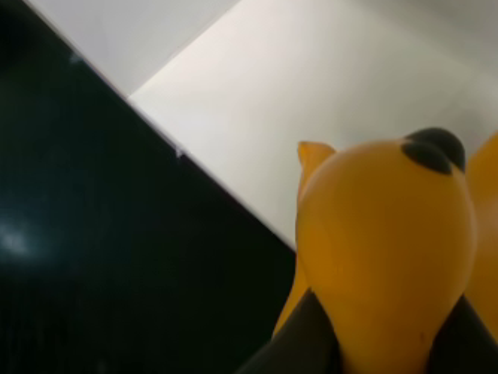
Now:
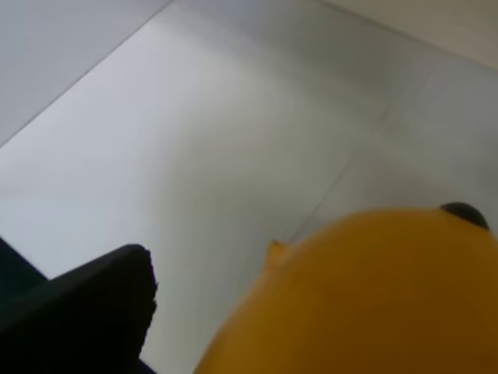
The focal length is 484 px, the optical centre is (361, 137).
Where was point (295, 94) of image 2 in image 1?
[408, 34]
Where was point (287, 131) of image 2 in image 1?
[400, 66]
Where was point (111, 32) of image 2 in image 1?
out of view
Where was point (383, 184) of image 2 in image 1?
[485, 115]
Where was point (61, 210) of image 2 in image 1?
[212, 119]
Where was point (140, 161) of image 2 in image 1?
[275, 84]
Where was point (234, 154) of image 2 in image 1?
[354, 82]
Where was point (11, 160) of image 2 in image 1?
[170, 77]
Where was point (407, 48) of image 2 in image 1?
out of view
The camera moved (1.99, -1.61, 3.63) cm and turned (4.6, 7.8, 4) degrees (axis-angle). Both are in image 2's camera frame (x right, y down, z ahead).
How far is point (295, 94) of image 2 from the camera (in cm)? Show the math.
Same point in image 1: (408, 34)
Lens distortion: small
With the camera's turn undone = (408, 34) rotated by (-4.6, -7.8, -4) degrees = (336, 74)
Disparity in x = 336 - 295 = 41 px
Pixels from centre = 336 - 361 = -25 px
Depth = (focal length · move right - pixels from centre · move ahead) / disparity = (484 · 1.99 - (-25) · 3.63) / 41 = (963.16 - (-90.75)) / 41 = 1053.91 / 41 = 25.7 cm
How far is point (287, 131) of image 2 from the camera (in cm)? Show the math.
Same point in image 1: (400, 66)
Lens distortion: small
With the camera's turn undone = (400, 66) rotated by (-4.6, -7.8, -4) degrees = (330, 105)
Disparity in x = 330 - 287 = 43 px
Pixels from centre = 330 - 361 = -31 px
Depth = (focal length · move right - pixels from centre · move ahead) / disparity = (484 · 1.99 - (-31) · 3.63) / 43 = (963.16 - (-112.53)) / 43 = 1075.69 / 43 = 25.0 cm
